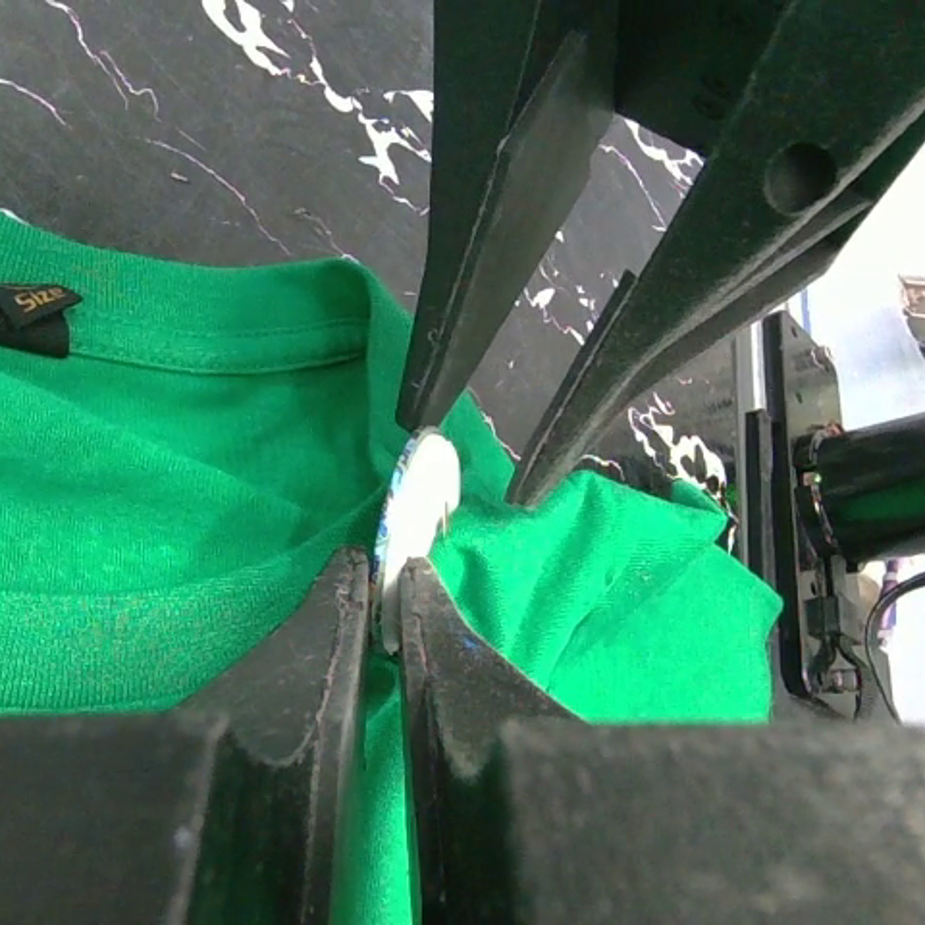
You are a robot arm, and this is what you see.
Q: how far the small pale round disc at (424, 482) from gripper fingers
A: 0.7 in
